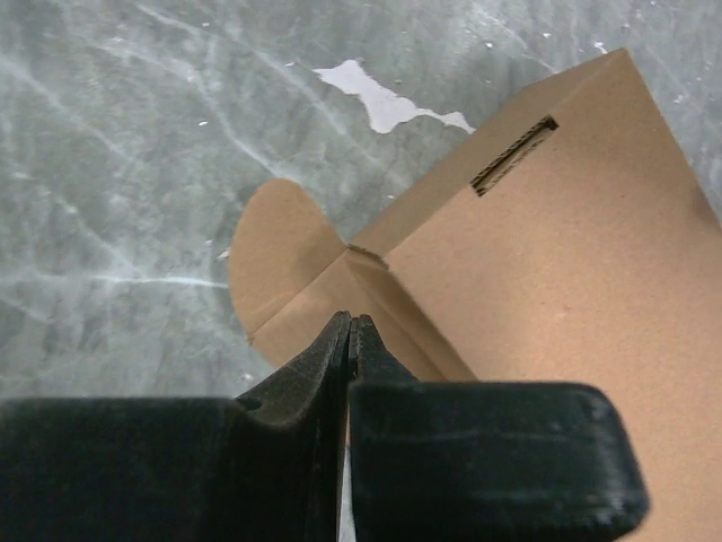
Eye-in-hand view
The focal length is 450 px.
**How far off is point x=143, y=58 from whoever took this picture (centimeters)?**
14.0

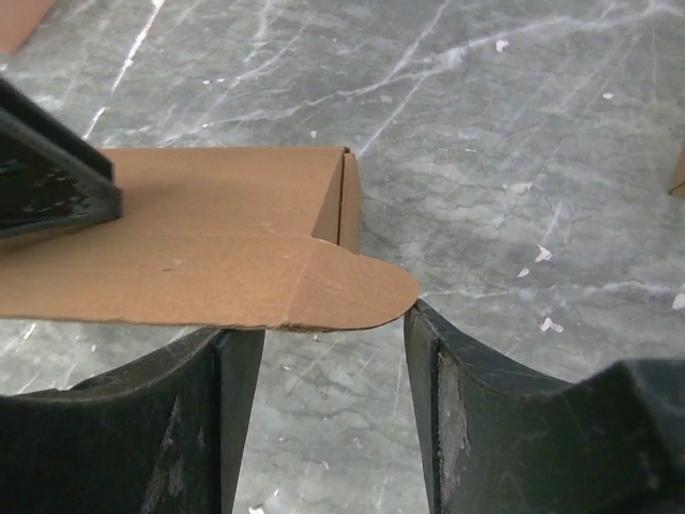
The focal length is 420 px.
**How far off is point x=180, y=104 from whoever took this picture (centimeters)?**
30.2

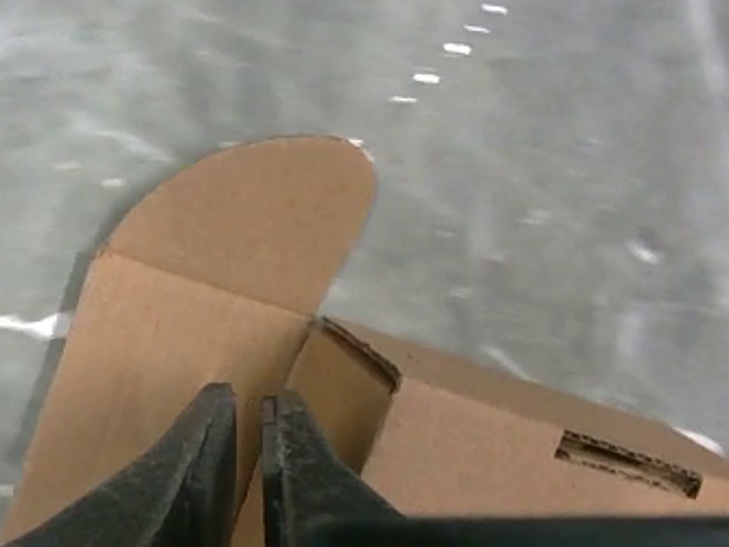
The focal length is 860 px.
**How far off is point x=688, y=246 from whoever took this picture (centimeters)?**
20.8

